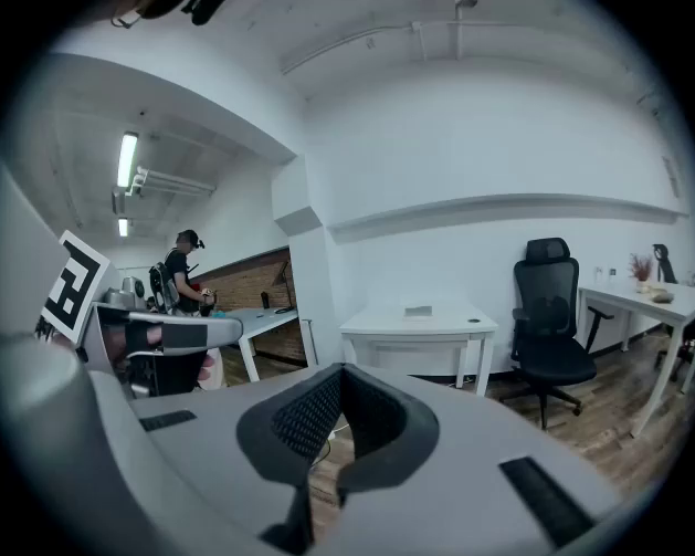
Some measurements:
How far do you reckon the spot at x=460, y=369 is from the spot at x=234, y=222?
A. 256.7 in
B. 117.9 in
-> B. 117.9 in
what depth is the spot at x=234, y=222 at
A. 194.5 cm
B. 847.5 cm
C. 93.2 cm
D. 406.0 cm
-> A. 194.5 cm
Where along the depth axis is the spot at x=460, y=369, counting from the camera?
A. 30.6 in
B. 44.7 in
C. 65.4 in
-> B. 44.7 in
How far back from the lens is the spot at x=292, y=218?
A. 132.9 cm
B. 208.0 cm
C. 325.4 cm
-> A. 132.9 cm
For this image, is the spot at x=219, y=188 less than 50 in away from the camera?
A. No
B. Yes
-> A. No
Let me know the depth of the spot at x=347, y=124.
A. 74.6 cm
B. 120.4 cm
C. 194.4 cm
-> B. 120.4 cm
